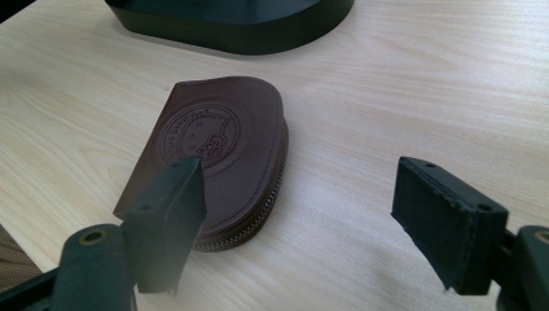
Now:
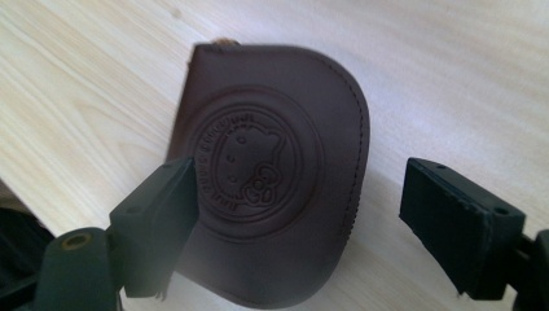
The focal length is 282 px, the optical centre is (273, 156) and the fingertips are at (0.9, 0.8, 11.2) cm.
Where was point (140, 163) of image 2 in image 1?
[122, 178]
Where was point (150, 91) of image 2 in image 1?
[140, 131]
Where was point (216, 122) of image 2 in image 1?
[183, 116]
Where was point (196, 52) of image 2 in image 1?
[174, 87]
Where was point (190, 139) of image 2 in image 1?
[163, 131]
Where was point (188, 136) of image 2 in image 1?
[161, 131]
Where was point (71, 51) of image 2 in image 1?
[87, 118]
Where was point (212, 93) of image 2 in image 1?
[181, 105]
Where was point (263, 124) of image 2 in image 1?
[215, 113]
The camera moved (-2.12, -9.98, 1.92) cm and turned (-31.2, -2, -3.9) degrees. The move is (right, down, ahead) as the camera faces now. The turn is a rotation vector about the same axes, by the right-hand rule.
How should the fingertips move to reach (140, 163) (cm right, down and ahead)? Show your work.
In image 1: (122, 178)
Lens distortion: small
Without the rotation = (122, 178) rotated by (31.2, 2, 3.9) degrees = (121, 3)
Disparity in y = 3 − 163 = -160 px
Pixels from centre = 3 − 156 = -153 px
Depth = (focal length × move down − pixels from centre × move ahead) ÷ disparity = (282 × (-9.98) − (-153) × 1.92) ÷ (-160) = (-2814.36 − (-293.76)) ÷ (-160) = -2520.6 ÷ (-160) = 15.8 cm
Right of the camera = (x − centre x) × depth ÷ focal length = (140 − 273) × 15.8 ÷ 282 = -7.5 cm
Down from the camera = (y − centre y) × depth ÷ focal length = (163 − 156) × 15.8 ÷ 282 = 0.4 cm
Offset = (right, down, depth) − fingertips = (-7.5, 0.4, 15.8) − (0.9, 0.8, 11.2) = (-8.4, -0.4, 4.6) cm
Is that point where the fingertips would close? no
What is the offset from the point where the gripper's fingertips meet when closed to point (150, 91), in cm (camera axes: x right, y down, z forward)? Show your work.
In image 1: (140, 131)
Lens distortion: small
Without the rotation = (140, 131) rotated by (31.2, 2, 3.9) degrees = (130, -61)
Disparity in y = -61 − 91 = -152 px
Pixels from centre = -61 − 156 = -217 px
Depth = (focal length × move down − pixels from centre × move ahead) ÷ disparity = (282 × (-9.98) − (-217) × 1.92) ÷ (-152) = (-2814.36 − (-416.64)) ÷ (-152) = -2397.72 ÷ (-152) = 15.8 cm
Right of the camera = (x − centre x) × depth ÷ focal length = (150 − 273) × 15.8 ÷ 282 = -6.9 cm
Down from the camera = (y − centre y) × depth ÷ focal length = (91 − 156) × 15.8 ÷ 282 = -3.6 cm
Offset = (right, down, depth) − fingertips = (-6.9, -3.6, 15.8) − (0.9, 0.8, 11.2) = (-7.8, -4.4, 4.6) cm
Is that point where the fingertips would close? no
